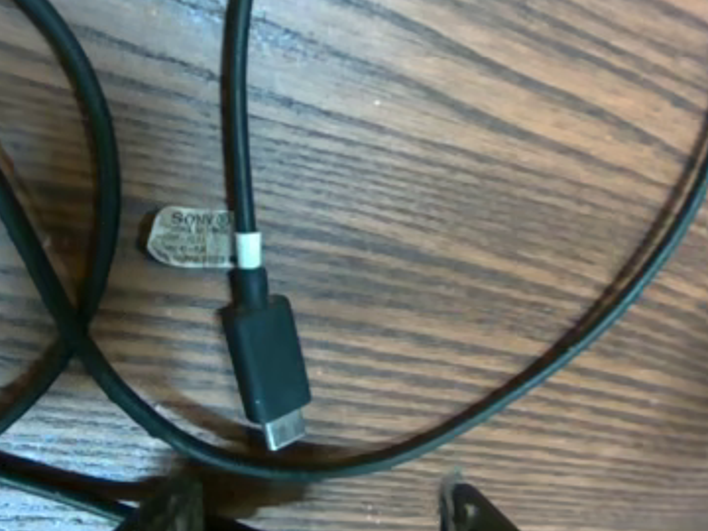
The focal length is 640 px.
What's the length of the vector from the surface at <61, 101> to the surface at <449, 301> in inches? Digits only. 3.2
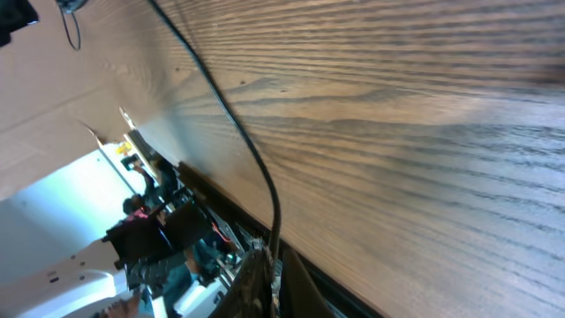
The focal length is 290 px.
What's the length of the vector from the surface at <363, 249> to the surface at <230, 173> in inches? Digits only. 7.3
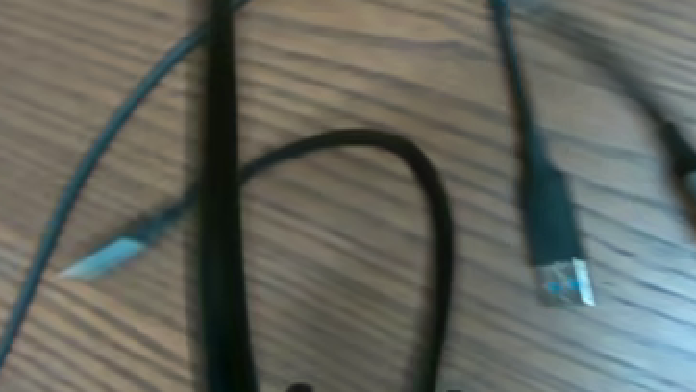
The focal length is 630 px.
What's the length of the vector from the surface at <522, 35> to the surface at <539, 354> in inches? Digits only. 3.8
